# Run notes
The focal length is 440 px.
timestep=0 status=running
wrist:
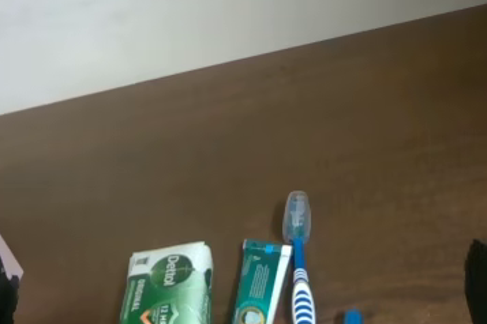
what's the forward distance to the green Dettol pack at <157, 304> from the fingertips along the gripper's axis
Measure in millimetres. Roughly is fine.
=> 116 mm
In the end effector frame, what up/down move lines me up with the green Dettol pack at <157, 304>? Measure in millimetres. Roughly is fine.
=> down by 139 mm
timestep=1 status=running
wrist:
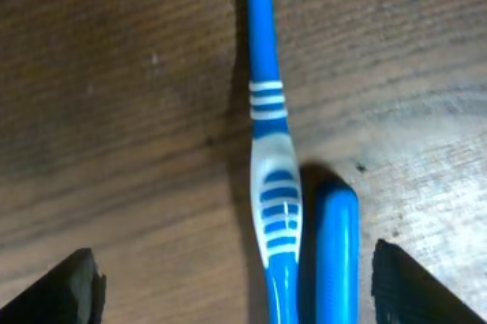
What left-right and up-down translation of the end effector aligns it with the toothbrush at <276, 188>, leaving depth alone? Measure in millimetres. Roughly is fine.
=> right by 15 mm, up by 6 mm
